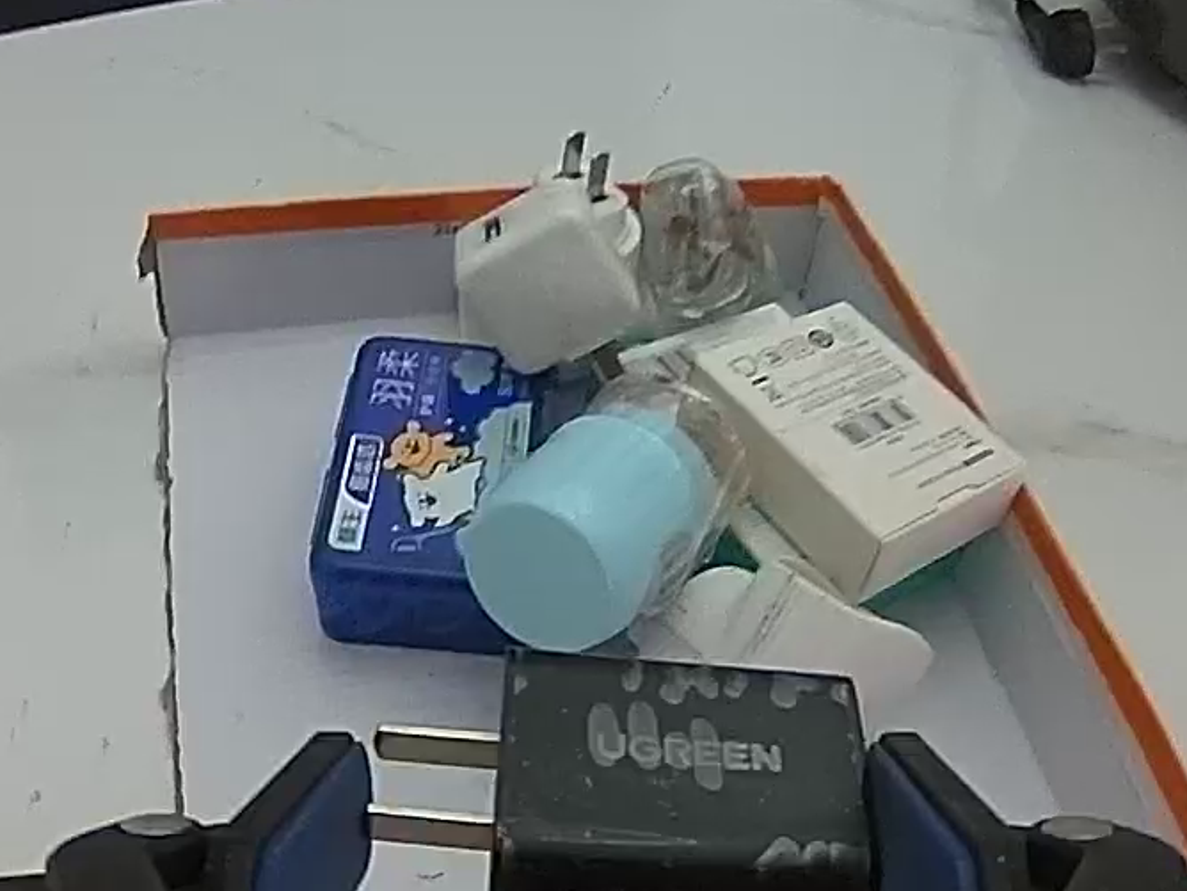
Answer right or left: where is the white labelled box at pixel (859, 440) relative to the orange-rimmed box lid in the photo? Answer: left
In the photo, compared with the light-blue capped bottle, is the black UGREEN charger down or up? Answer: down
i need to know: does the black UGREEN charger go farther from the camera or closer to the camera when it's moved to the white labelled box at pixel (859, 440)? Answer: farther
How does the orange-rimmed box lid compare with the black UGREEN charger in distance from the camera? Answer closer or farther. Answer: farther
Horizontally in the image, is the light-blue capped bottle on the left or the right of the white labelled box at pixel (859, 440)? Answer: left
Image question: is the small white plug adapter up or down from the white labelled box at pixel (859, 440)? Answer: up
